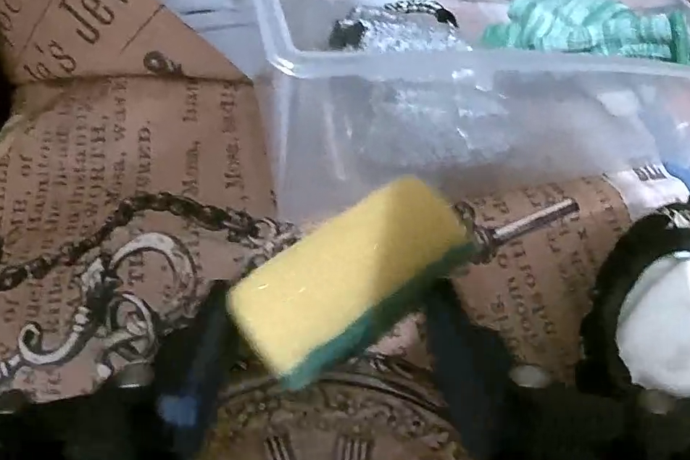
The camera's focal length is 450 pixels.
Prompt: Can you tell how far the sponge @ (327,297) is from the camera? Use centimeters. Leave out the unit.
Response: 9.8

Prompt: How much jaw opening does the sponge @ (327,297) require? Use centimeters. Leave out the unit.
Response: 2.9

